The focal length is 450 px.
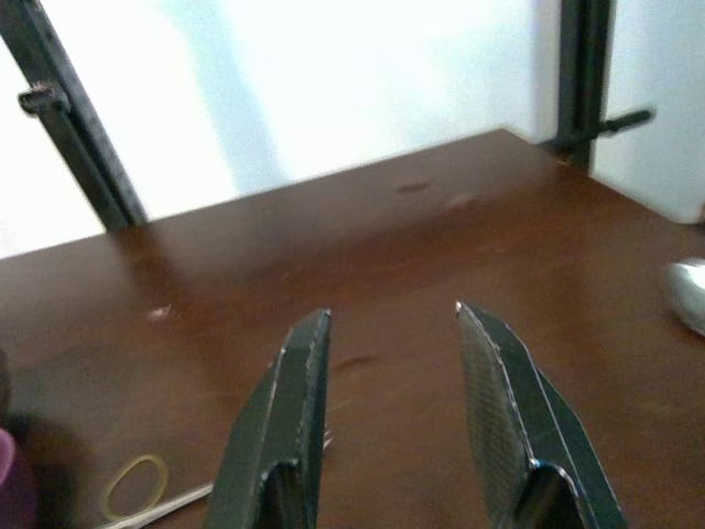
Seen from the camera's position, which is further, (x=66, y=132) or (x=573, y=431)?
(x=66, y=132)

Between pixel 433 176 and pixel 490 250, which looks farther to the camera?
pixel 433 176

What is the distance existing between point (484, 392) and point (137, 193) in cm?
74.1

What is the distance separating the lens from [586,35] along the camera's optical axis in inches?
29.43

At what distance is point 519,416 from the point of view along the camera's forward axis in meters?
0.071

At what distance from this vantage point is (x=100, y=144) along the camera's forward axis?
2.121ft

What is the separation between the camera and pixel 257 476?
6.4cm

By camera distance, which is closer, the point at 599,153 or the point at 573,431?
the point at 573,431

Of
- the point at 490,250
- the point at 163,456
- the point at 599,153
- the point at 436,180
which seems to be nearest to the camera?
the point at 163,456

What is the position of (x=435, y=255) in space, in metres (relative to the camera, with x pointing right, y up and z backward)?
(0.070, 0.007, -0.395)

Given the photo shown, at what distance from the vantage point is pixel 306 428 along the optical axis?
7.2 centimetres

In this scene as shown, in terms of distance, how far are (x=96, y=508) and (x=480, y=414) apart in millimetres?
257

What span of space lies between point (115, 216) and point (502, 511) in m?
0.746

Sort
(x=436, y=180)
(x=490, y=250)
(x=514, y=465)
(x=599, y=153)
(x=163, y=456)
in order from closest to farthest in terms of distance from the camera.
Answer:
(x=514, y=465), (x=163, y=456), (x=490, y=250), (x=436, y=180), (x=599, y=153)

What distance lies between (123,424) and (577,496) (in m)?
0.309

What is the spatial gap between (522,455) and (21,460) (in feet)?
0.918

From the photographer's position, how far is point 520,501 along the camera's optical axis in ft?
0.222

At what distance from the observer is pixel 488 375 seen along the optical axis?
0.085 meters

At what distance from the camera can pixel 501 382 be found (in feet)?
0.256

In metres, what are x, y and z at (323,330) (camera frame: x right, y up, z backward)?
(-0.007, -0.014, -0.092)

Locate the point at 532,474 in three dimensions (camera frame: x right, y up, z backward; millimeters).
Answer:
(26, -31, -66)

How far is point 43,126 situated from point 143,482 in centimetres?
56.6

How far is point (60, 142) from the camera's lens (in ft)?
2.069
